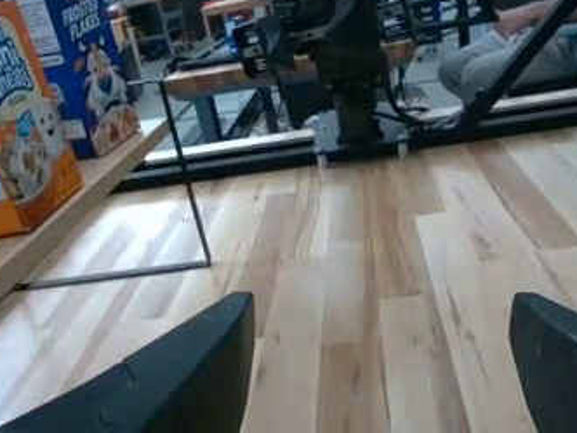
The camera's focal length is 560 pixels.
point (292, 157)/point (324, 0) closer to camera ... point (324, 0)
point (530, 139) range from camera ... 69.5 cm
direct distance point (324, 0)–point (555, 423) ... 53.7 cm
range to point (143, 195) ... 78.9 cm
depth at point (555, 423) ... 8.5 cm
